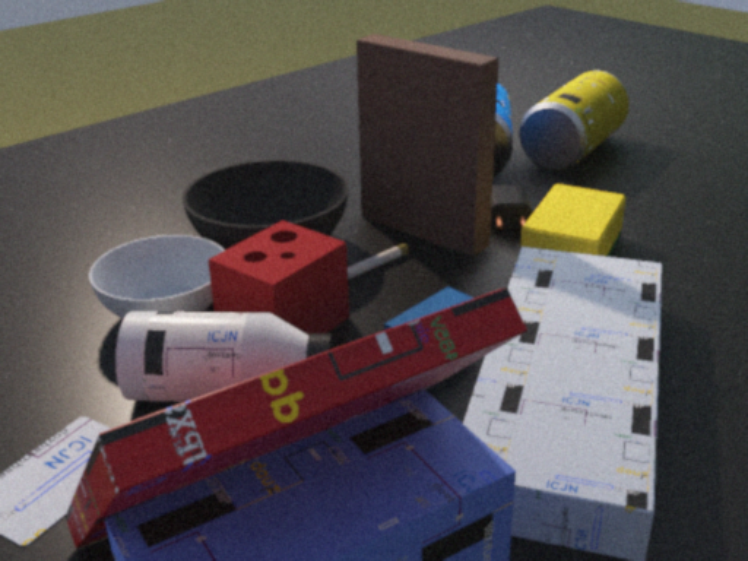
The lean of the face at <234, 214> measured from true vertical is 44°.
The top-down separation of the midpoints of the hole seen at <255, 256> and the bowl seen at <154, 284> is 3.0 inches.
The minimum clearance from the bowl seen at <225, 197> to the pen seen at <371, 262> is 1.1 inches.
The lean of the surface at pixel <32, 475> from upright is 90°.
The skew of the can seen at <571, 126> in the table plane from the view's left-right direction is 56°.
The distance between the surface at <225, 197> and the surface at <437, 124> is 7.5 inches.
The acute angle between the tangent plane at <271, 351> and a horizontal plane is 52°.
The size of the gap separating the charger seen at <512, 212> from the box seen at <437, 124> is 0.5 inches.
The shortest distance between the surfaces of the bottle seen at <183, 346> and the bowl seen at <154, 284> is 0.8 inches.
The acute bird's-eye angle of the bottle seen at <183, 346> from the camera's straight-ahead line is 86°.
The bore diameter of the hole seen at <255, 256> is 0.6 inches.
